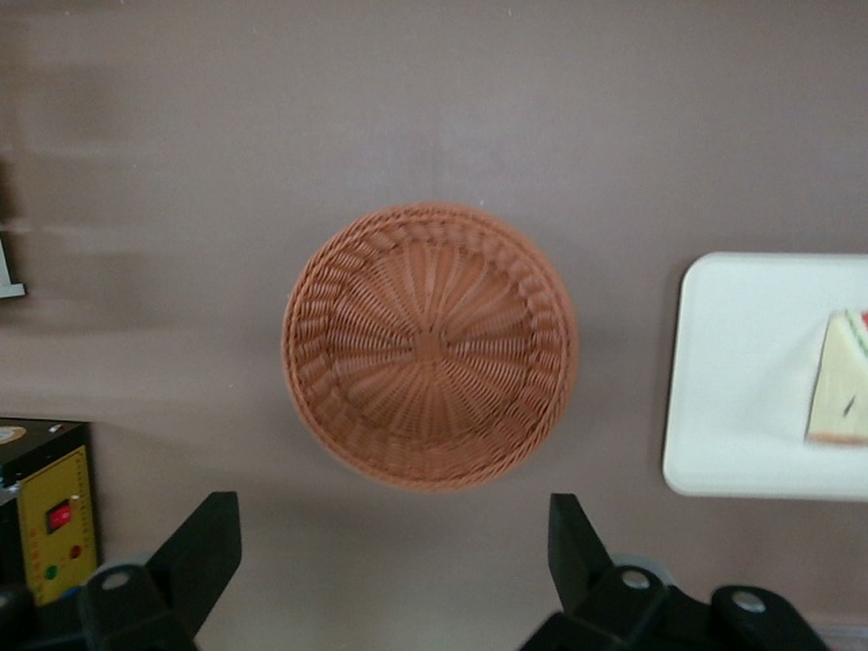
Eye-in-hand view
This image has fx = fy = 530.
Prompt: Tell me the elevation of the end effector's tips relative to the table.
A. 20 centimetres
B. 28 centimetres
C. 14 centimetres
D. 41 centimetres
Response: D. 41 centimetres

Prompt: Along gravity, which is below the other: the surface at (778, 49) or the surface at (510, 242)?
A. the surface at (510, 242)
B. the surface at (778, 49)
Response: B. the surface at (778, 49)

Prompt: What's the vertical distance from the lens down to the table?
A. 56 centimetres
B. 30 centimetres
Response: A. 56 centimetres

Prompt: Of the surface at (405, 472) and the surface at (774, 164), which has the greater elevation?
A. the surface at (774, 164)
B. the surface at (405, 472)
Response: B. the surface at (405, 472)

